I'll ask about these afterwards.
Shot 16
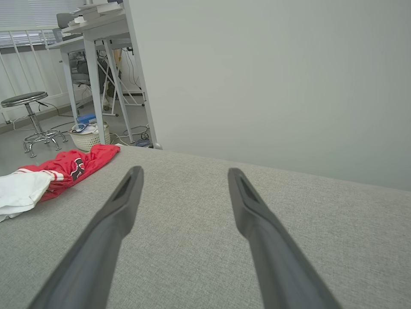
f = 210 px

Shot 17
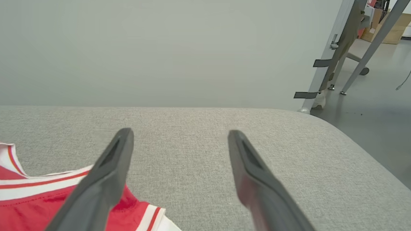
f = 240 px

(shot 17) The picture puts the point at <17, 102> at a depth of 557mm.
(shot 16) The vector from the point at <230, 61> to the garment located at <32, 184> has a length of 542mm.
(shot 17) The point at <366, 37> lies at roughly 2779mm from the camera.
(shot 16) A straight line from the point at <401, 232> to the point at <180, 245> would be 254mm long.
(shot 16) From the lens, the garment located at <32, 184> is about 339mm away.
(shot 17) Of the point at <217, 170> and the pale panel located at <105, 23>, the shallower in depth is the point at <217, 170>.
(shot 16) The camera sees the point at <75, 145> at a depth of 1624mm.
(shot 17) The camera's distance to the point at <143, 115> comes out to 358mm.
